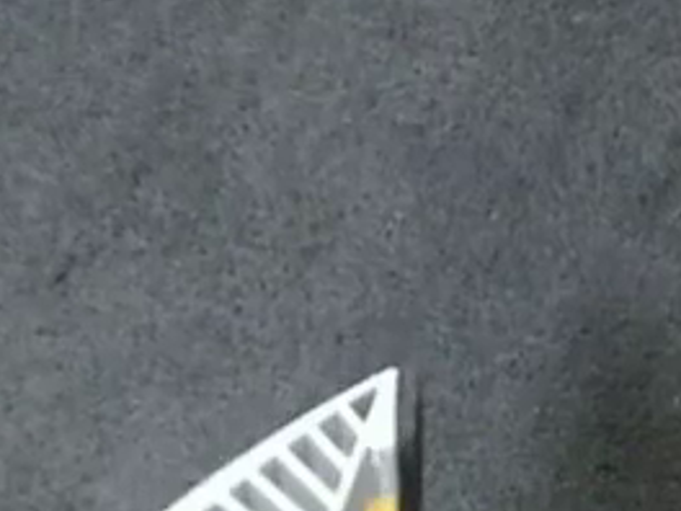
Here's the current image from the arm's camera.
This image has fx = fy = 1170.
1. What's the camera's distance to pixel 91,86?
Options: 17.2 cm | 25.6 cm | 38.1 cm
17.2 cm
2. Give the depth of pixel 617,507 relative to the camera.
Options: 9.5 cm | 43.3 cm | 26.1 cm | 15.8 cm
15.8 cm
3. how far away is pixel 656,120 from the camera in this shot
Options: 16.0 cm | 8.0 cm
16.0 cm
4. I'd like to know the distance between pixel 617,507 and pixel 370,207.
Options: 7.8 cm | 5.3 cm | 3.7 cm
5.3 cm
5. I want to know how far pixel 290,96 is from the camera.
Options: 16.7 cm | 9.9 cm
16.7 cm
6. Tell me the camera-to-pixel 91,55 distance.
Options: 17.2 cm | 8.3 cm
17.2 cm
